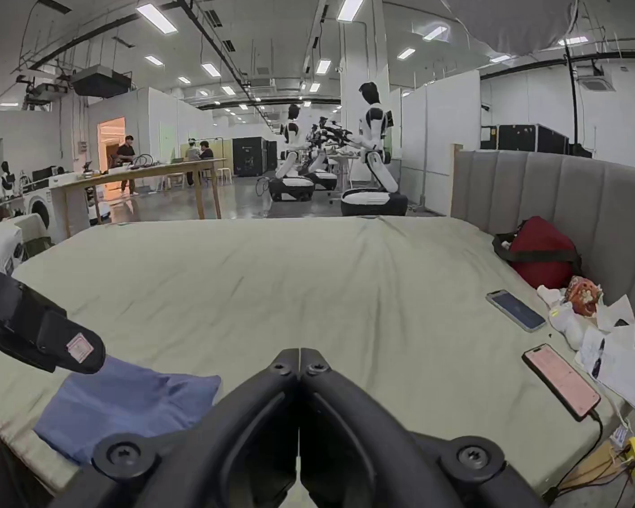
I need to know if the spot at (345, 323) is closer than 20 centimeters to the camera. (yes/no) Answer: No.
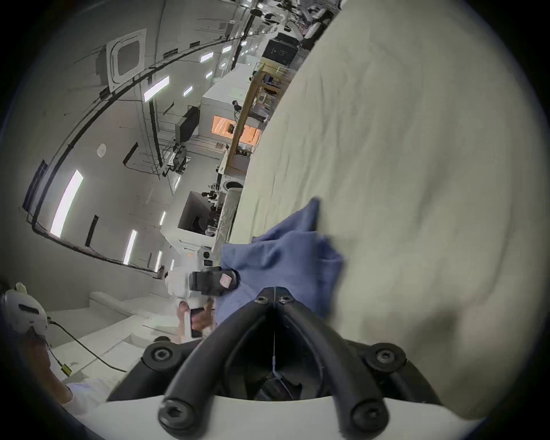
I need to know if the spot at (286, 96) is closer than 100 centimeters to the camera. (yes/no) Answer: Yes.
